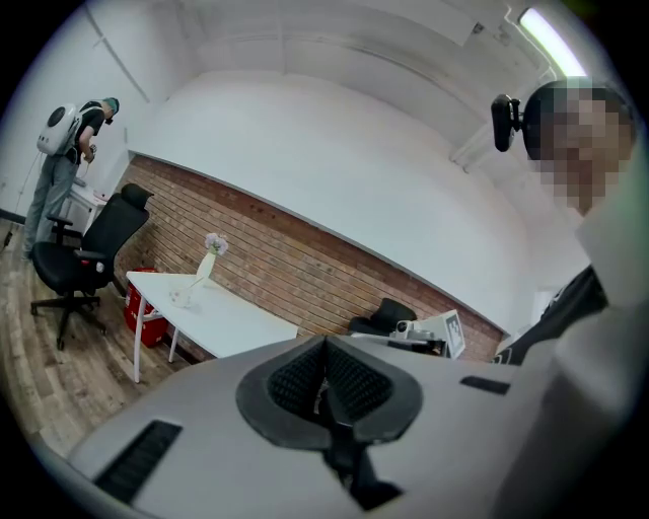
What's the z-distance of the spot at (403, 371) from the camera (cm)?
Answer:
The camera is 5.7cm from the spot at (403, 371).
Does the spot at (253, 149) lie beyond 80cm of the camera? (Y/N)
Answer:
Y
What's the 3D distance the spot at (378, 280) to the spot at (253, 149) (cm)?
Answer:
Roughly 139.1cm in a straight line.
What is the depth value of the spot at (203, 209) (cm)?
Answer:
Its depth is about 102.5cm.
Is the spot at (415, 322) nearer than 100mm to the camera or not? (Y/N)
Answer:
N
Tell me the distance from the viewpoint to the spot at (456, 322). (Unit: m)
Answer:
The spot at (456, 322) sits about 0.182m away.
